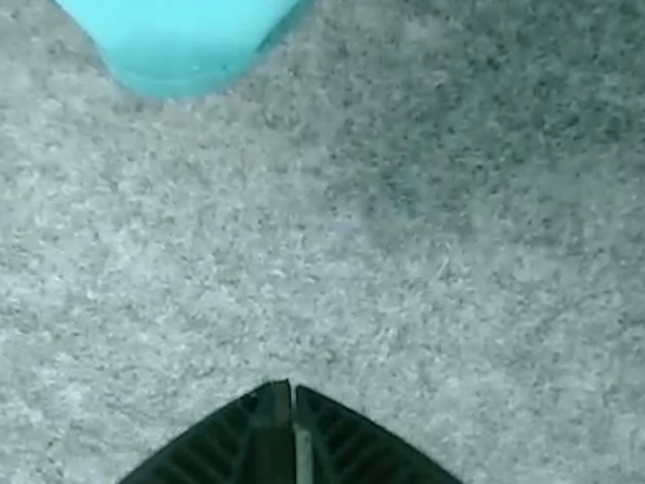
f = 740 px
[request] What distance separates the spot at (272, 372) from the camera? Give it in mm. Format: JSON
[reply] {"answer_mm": 180}
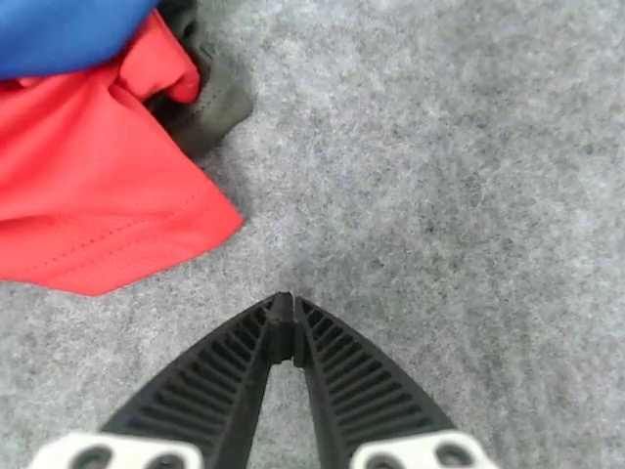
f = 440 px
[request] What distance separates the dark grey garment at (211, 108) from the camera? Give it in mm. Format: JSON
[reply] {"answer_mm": 136}
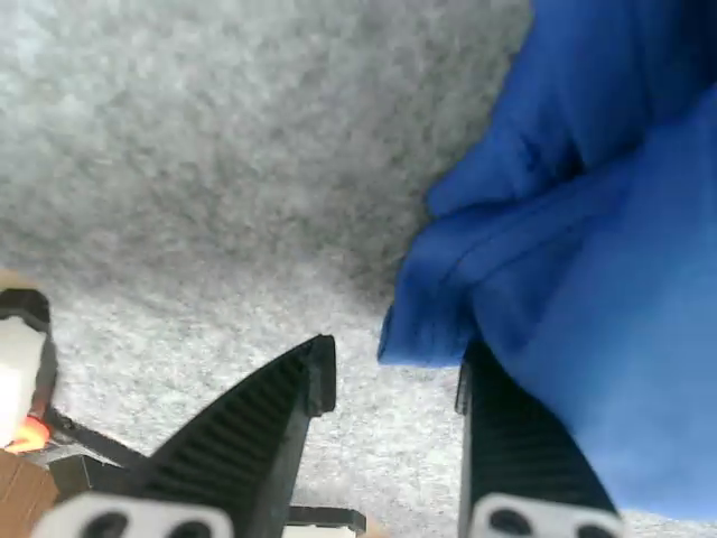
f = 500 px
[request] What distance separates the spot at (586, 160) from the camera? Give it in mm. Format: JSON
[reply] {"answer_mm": 93}
